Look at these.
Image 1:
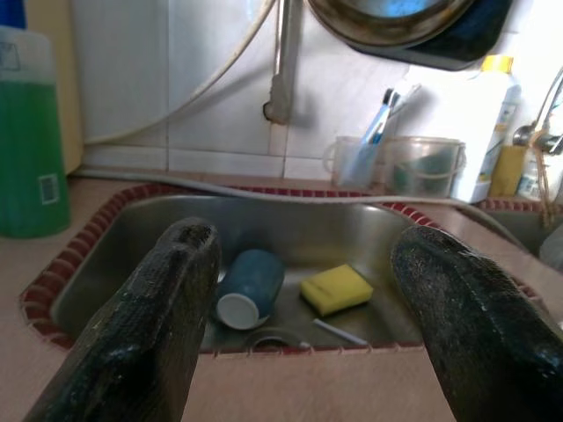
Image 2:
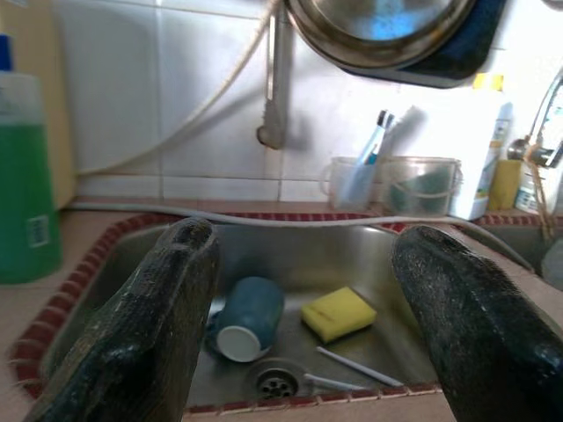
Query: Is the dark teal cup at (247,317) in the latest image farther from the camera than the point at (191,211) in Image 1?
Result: no
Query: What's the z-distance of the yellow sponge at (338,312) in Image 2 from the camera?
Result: about 514 mm
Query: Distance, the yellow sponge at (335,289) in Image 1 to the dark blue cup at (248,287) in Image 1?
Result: about 147 mm
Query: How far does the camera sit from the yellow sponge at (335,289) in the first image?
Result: about 520 mm
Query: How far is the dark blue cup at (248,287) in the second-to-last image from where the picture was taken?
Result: about 438 mm
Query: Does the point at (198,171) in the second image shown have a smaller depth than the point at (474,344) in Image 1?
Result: no
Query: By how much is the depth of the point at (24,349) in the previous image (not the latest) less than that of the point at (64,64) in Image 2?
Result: 276 mm
